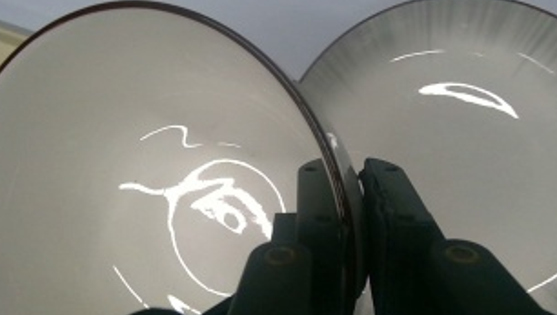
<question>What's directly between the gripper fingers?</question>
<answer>the left dish's rim</answer>
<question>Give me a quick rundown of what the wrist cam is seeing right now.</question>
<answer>Two round, glossy, pale dishes fill most of the view, with bright light reflections on their surfaces. Dark gripper fingers reach in from the bottom, with the rim of the left dish between them.</answer>
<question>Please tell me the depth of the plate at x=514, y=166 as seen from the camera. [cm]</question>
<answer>19.6 cm from the camera.</answer>
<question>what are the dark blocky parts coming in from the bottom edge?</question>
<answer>They're the fingers of the gripper.</answer>
